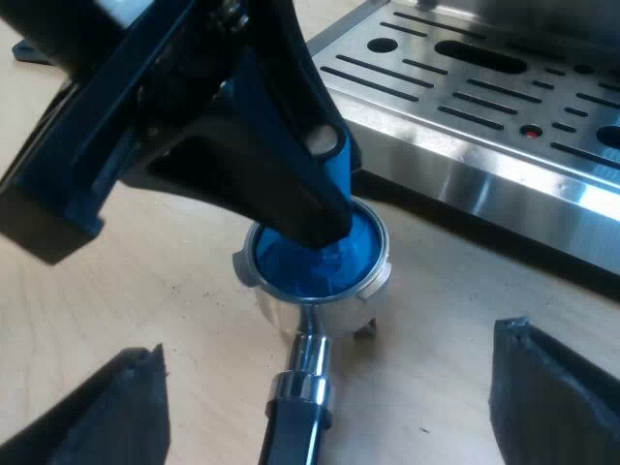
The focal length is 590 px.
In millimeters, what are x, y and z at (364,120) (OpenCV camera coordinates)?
(25, -66, 319)

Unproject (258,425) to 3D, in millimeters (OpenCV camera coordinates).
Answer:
(-26, 80, 258)

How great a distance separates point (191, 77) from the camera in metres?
0.162

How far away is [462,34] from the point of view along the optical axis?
36.7cm

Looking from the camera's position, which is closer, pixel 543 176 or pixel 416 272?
pixel 543 176

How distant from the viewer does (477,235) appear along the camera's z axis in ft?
1.071

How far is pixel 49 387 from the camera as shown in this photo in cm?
28.0

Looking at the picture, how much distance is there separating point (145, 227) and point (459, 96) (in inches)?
7.66

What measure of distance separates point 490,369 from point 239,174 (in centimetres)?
15.4

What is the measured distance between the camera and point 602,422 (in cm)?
7.7

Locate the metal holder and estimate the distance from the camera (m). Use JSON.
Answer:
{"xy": [319, 307], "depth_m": 0.222}

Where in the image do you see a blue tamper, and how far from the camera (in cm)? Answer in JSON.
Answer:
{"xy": [334, 261], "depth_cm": 22.7}

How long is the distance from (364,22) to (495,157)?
5.99 inches

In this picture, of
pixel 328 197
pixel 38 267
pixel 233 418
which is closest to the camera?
pixel 328 197

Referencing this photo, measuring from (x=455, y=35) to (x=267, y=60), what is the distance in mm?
207

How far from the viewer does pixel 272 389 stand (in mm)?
233

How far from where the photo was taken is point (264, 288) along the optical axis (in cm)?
22.9

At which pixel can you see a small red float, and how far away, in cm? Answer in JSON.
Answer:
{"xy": [530, 130], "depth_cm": 30.2}

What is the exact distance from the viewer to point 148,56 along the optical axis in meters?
0.142

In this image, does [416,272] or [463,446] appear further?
[416,272]
